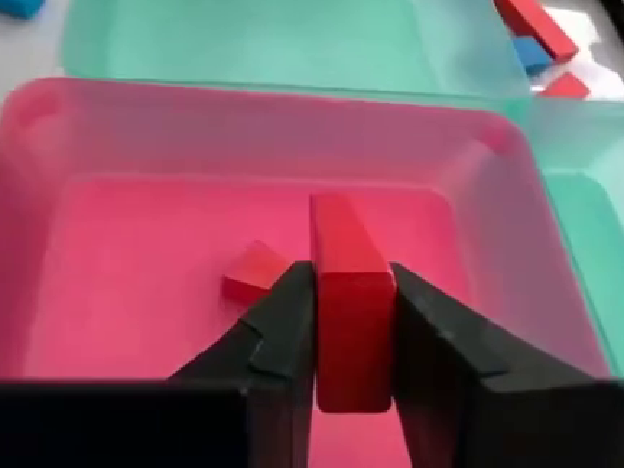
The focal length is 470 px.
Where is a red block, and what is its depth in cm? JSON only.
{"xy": [354, 327], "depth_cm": 8.6}
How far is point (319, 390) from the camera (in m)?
0.09
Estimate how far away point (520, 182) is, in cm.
24.8
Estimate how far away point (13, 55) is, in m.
0.30
